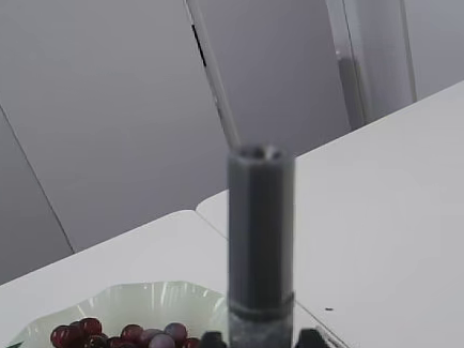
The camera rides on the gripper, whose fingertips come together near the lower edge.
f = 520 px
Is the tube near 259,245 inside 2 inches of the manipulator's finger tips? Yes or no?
yes
